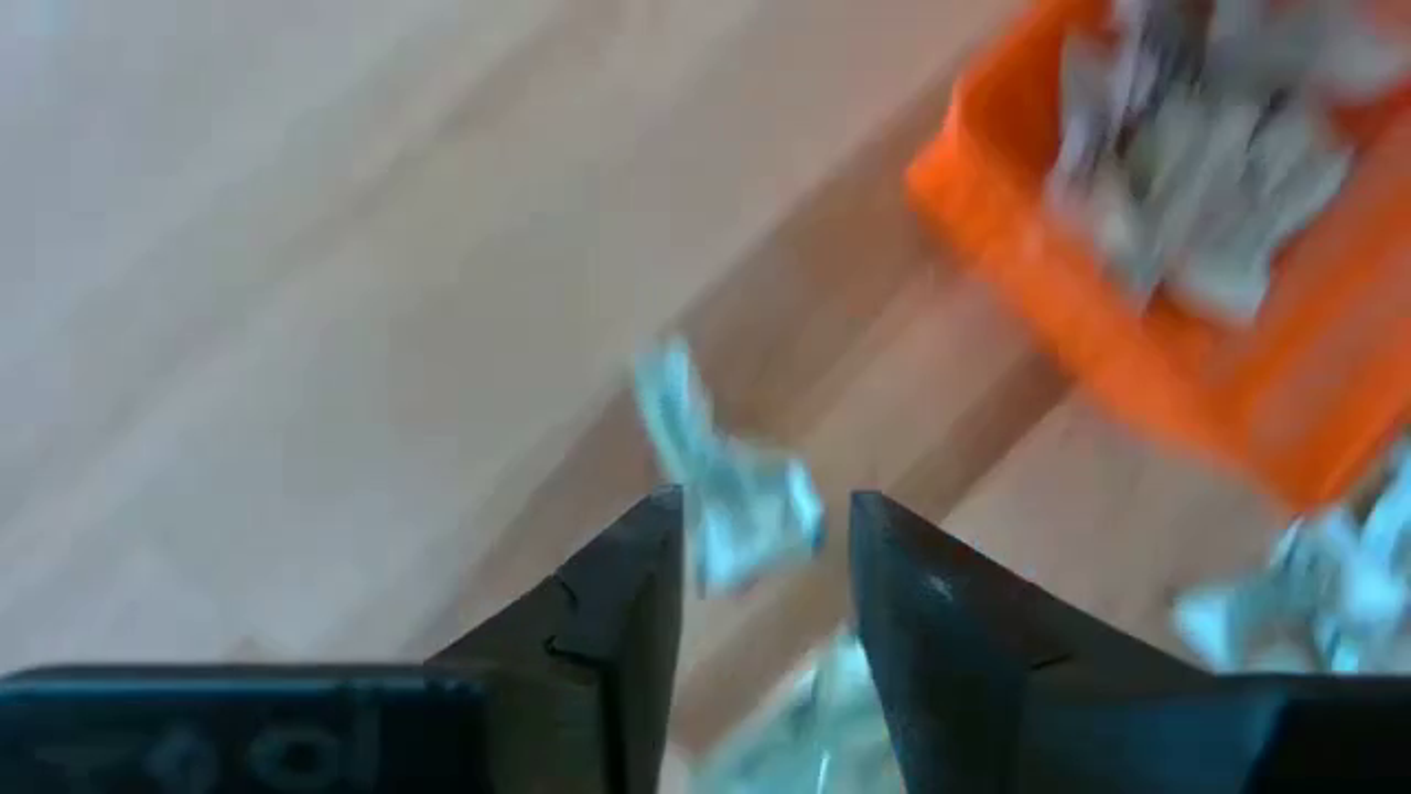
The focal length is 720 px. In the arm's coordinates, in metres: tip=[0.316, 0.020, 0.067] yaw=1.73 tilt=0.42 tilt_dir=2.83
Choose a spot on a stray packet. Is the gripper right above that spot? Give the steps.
Stray packet: at (746, 486)
Where the gripper would land: (696, 488)
Error right in the picture ≈ 0.012 m
Error up in the picture ≈ 0.000 m
Picture right, in the arm's axes = (cos(yaw), sin(yaw)) = (cos(1.73), sin(1.73)) = (-0.159, 0.987)
Picture up, in the arm's axes = (-sin(yaw), cos(yaw)) = (-0.987, -0.159)
Move = error right × picture right + error up × picture up = 0.012 × (-0.159, 0.987) + 0.000 × (-0.987, -0.159) = (-0.002, 0.012) m
Goal = tip + move = (0.316, 0.020) + (-0.002, 0.012) = (0.314, 0.032) m
Distance to move = √((-0.002)² + 0.012²) = 0.012 m
Lined up (within 0.02 m)? 0.012 < 0.02, so yes
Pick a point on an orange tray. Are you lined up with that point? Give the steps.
Orange tray: at (1275, 395)
Where the gripper would land: (696, 488)
Error right in the picture ≈ 0.129 m
Error up in the picture ≈ 0.022 m
Picture right, in the arm's axes = (cos(yaw), sin(yaw)) = (cos(1.73), sin(1.73)) = (-0.159, 0.987)
Picture up, in the arm's axes = (-sin(yaw), cos(yaw)) = (-0.987, -0.159)
Move = error right × picture right + error up × picture up = 0.129 × (-0.159, 0.987) + 0.022 × (-0.987, -0.159) = (-0.042, 0.124) m
Goal = tip + move = (0.316, 0.020) + (-0.042, 0.124) = (0.274, 0.144) m
Distance to move = √((-0.042)² + 0.124²) = 0.131 m
Lined up (within 0.02 m)? 0.131 ≥ 0.02, so no
